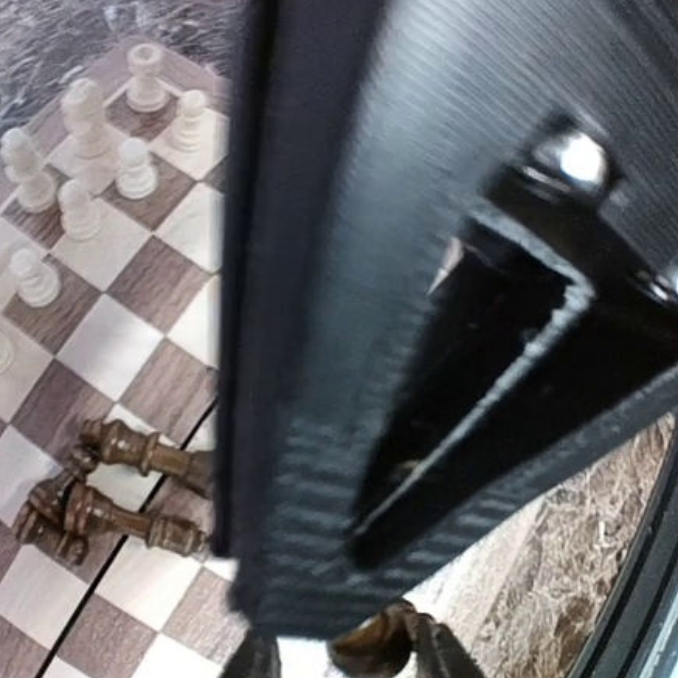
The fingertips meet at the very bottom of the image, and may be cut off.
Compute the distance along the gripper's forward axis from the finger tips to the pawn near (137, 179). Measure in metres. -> 0.140
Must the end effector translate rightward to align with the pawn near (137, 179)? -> no
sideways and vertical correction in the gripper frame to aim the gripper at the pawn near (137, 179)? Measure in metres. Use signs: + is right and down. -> (-0.081, -0.077)
